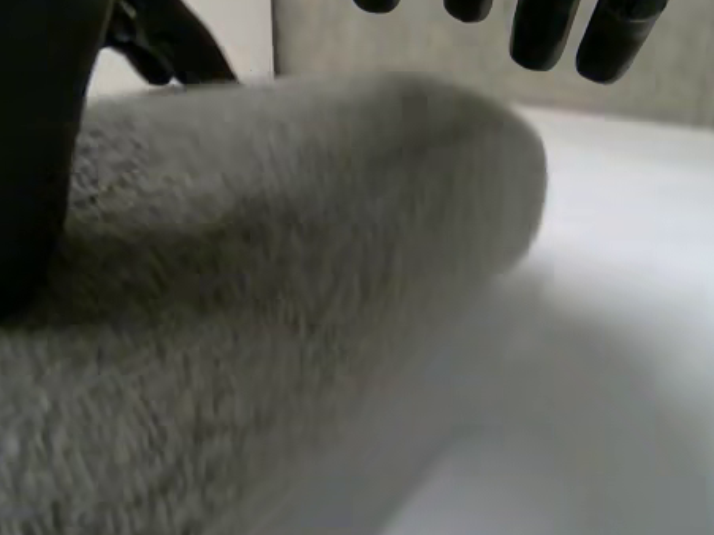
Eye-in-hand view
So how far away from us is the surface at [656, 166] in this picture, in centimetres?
47.9 centimetres
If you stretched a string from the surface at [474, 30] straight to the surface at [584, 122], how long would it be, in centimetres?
16.9 centimetres
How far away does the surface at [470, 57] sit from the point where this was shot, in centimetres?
68.0 centimetres
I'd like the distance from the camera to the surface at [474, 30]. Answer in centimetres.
66.7 centimetres
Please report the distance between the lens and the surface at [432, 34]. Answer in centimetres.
70.3 centimetres
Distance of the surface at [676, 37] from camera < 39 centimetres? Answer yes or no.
no
